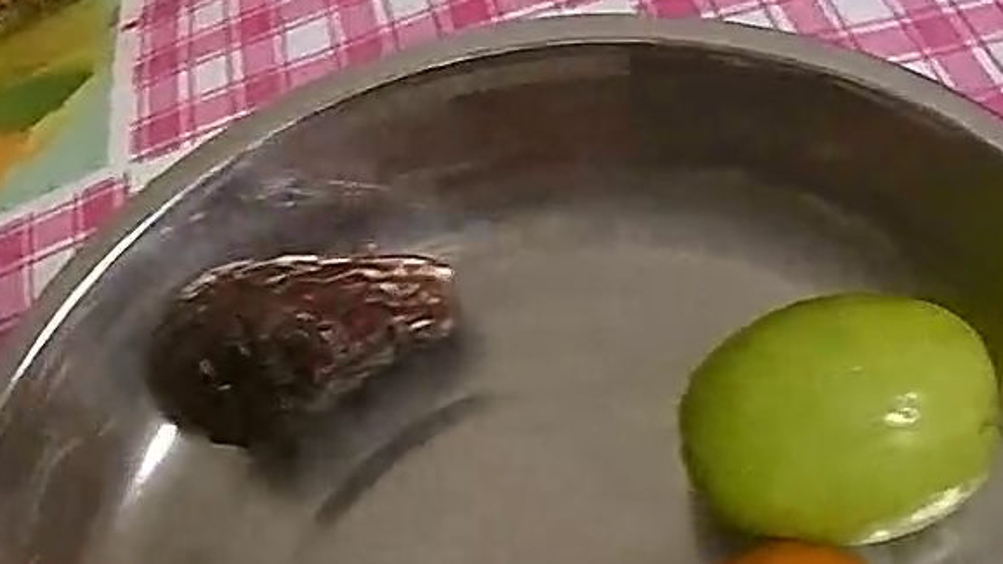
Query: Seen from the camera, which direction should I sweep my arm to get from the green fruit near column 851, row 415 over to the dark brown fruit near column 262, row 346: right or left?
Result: left
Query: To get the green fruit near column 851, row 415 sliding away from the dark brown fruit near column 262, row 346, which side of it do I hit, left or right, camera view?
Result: left
